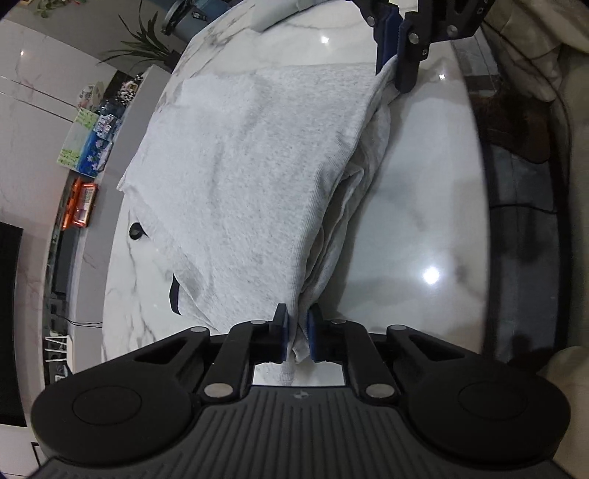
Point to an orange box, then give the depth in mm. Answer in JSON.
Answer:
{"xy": [79, 203], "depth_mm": 1051}

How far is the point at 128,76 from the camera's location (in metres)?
1.254

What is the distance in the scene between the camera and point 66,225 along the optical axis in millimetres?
1021

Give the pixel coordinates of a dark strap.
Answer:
(173, 295)

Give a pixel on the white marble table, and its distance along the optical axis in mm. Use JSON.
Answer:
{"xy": [423, 221], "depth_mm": 132}

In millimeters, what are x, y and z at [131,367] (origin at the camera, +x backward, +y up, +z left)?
(-61, -34, 47)

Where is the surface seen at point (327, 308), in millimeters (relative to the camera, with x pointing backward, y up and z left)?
(-156, -37, -15)

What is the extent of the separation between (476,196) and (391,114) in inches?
3.04

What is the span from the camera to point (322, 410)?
53mm

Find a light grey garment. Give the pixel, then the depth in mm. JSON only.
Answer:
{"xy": [250, 177], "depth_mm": 187}

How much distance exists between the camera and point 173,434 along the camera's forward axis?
42 mm

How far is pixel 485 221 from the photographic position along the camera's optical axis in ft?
0.377

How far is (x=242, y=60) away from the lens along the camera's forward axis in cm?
30.1

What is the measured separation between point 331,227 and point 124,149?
4.892 feet

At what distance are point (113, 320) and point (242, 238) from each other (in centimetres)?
33.3

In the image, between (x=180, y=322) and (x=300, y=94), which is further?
(x=180, y=322)

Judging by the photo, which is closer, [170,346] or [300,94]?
[170,346]

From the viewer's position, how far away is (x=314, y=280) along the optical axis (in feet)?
0.496

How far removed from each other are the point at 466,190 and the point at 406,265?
0.051 m

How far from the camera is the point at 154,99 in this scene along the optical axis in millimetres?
1243
